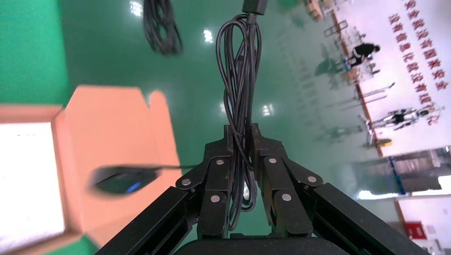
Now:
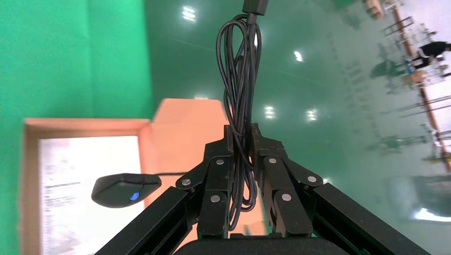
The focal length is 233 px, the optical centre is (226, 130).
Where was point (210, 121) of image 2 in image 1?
[132, 110]
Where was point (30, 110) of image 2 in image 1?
out of view
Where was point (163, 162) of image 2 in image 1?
[80, 152]
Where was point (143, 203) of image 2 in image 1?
[58, 193]
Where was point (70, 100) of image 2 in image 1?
out of view
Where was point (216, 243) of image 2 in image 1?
on the gripper
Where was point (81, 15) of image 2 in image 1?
out of view
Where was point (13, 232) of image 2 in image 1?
out of view
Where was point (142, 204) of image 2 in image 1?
[57, 195]
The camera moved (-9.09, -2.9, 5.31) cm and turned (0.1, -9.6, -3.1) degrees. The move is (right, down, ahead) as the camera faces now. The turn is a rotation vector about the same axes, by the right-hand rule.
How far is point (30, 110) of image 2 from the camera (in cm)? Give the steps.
Match in image 1: out of view, so can't triangulate
Depth by eye ≈ 35.7 cm
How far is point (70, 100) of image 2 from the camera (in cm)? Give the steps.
Match in image 1: out of view, so can't triangulate
Depth by eye ≈ 39.6 cm
